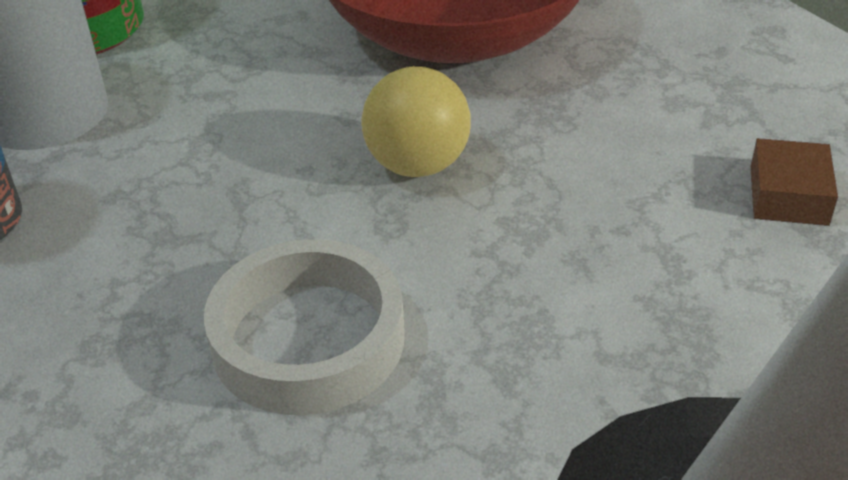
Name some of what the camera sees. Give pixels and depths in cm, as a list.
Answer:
- ball (416, 121): 58.4 cm

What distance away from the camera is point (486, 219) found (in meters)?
0.60

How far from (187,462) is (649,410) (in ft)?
0.81

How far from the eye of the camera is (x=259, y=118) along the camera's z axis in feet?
2.22

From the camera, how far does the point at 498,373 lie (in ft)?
1.69

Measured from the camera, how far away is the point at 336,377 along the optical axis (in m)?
0.49

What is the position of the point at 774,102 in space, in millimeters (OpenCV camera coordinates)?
(219, -86, 672)

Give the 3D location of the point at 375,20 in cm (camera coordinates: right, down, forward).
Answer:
(-3.0, -13.4, 65.6)

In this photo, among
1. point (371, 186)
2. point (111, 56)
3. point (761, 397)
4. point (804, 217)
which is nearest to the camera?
point (761, 397)

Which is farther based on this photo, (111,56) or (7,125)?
(111,56)

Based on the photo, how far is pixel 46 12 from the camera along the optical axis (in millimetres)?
612

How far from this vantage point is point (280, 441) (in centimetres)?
48.7

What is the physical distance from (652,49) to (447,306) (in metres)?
0.28

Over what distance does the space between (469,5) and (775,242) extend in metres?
0.30

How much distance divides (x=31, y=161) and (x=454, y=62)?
26.9cm

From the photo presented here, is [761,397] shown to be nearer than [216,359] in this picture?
Yes

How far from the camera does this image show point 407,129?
1.918ft

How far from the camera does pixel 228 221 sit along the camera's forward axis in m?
0.60
